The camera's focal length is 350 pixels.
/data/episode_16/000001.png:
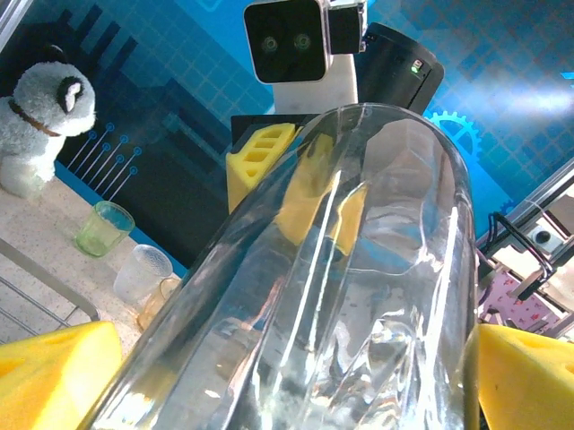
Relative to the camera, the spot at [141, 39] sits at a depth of 0.68 meters.
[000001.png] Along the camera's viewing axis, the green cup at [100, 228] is 0.58 meters out.
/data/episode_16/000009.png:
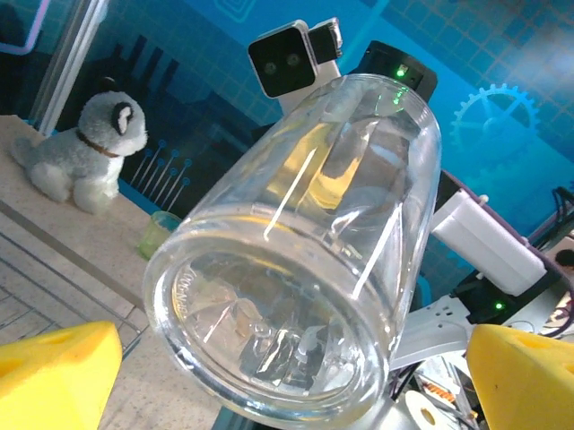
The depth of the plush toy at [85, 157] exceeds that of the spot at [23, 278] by 0.14 meters.
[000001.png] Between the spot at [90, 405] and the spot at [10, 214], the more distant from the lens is the spot at [10, 214].
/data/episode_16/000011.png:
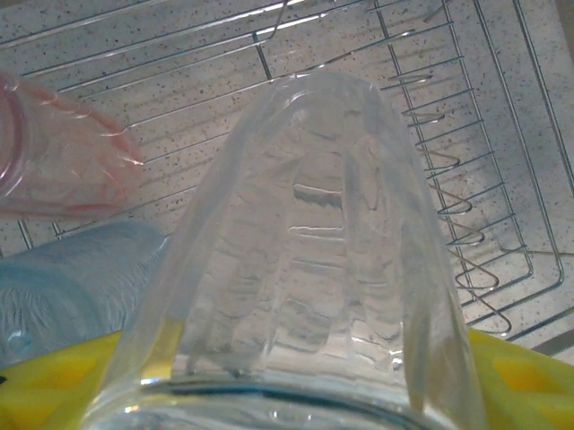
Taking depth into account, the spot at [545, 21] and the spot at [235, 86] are 0.32 meters apart.
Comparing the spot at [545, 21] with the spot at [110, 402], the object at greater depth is the spot at [545, 21].
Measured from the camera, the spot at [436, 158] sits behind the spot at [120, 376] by 0.26 meters.
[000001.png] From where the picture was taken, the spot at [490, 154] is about 0.71 meters away.
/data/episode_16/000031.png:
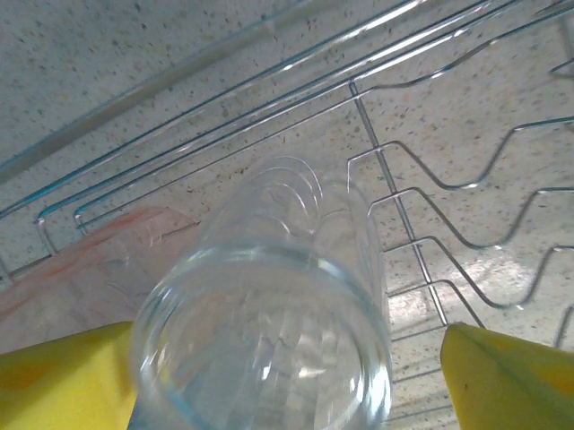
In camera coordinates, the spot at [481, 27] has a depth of 0.20 meters.
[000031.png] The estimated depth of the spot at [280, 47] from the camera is 0.22 meters.
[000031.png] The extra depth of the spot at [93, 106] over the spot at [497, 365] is 0.17 meters.
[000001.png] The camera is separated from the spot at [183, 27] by 0.67 meters.
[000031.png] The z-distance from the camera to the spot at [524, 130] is 0.21 meters.
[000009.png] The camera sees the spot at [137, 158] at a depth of 0.82 meters.
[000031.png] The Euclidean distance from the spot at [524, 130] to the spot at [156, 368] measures 0.24 meters.
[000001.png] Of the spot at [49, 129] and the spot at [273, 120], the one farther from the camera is the spot at [49, 129].
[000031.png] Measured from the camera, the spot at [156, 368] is 0.09 meters away.
